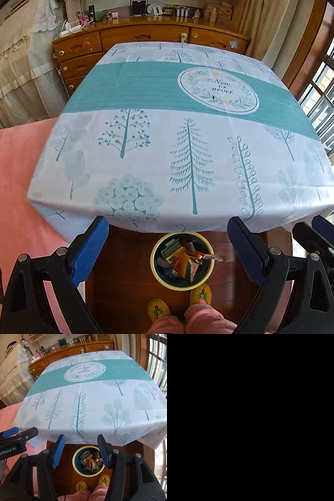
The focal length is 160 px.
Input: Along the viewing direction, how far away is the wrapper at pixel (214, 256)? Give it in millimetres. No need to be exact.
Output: 503
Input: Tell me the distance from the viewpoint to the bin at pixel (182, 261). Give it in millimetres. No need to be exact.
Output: 548
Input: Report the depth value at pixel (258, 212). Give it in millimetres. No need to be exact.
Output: 193
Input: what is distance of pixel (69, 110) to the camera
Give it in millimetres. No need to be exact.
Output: 280
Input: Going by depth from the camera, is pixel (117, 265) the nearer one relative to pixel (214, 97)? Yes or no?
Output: No.
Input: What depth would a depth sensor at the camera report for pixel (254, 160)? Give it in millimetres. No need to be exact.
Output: 234
